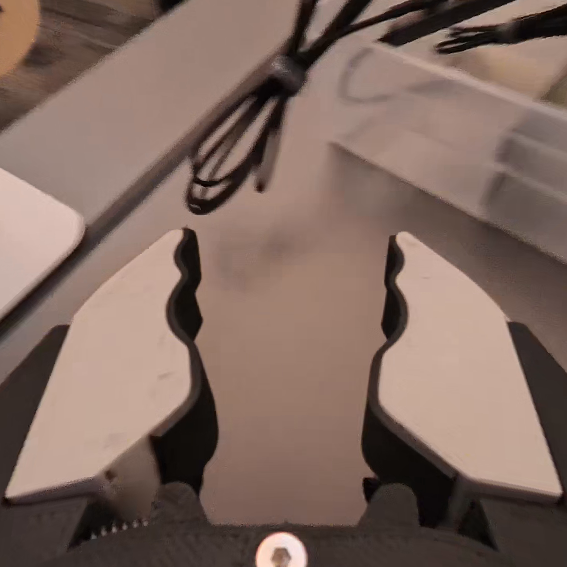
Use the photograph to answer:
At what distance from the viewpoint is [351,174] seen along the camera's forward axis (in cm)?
32.1

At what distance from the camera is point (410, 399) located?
0.074 metres

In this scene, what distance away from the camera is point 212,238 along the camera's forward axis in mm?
304

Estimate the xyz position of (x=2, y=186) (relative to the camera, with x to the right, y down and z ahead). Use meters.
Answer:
(-0.228, -0.081, 0.351)

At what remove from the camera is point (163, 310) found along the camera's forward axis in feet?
0.312

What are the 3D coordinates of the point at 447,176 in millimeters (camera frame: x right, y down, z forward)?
(109, -72, 276)

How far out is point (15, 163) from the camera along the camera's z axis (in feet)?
1.209

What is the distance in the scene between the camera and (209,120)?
0.371 meters

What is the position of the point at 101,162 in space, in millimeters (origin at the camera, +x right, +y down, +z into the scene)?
(-153, -103, 358)

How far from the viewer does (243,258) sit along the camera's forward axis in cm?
29.2

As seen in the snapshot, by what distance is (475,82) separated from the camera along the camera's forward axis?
212 mm

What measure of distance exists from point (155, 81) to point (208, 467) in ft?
1.164

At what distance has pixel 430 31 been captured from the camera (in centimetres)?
24.5
